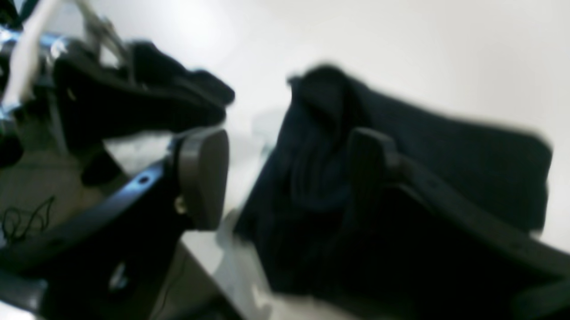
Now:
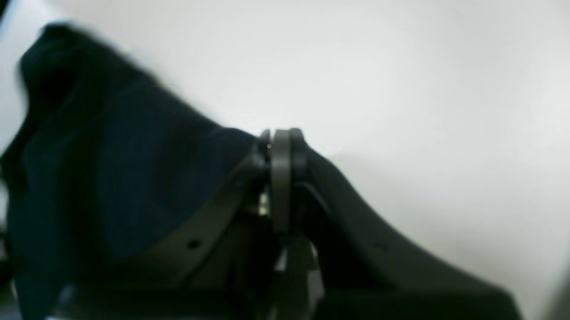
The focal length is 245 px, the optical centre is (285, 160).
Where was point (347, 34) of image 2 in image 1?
[522, 89]
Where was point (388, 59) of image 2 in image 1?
[546, 111]
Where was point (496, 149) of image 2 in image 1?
out of view
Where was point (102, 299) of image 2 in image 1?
on the gripper
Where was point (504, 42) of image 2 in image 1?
out of view
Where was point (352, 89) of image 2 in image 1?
[522, 120]
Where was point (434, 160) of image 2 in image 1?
[567, 170]
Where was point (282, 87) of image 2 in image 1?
[473, 105]
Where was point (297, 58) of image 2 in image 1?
[486, 92]
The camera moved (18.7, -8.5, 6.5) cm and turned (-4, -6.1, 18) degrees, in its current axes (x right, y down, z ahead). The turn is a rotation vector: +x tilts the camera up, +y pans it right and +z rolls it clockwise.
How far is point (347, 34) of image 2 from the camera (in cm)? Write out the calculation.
Same point in image 1: (522, 89)
Lens distortion: small
With the camera's turn undone = (522, 89) rotated by (4, 6.1, -18) degrees = (545, -25)
Disparity in x = 545 - 347 = 198 px
Pixels from centre = 545 - 285 = 260 px
Depth = (focal length * move right - pixels from centre * move ahead) / disparity = (245 * 18.7 - 260 * 6.5) / 198 = (4581.5 - 1690) / 198 = 2891.5 / 198 = 14.6 cm
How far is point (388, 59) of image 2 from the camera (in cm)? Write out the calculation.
Same point in image 1: (546, 111)
Lens distortion: small
With the camera's turn undone = (546, 111) rotated by (4, 6.1, -18) degrees = (581, -11)
Disparity in x = 581 - 388 = 193 px
Pixels from centre = 581 - 285 = 296 px
Depth = (focal length * move right - pixels from centre * move ahead) / disparity = (245 * 18.7 - 296 * 6.5) / 193 = (4581.5 - 1924) / 193 = 2657.5 / 193 = 13.8 cm
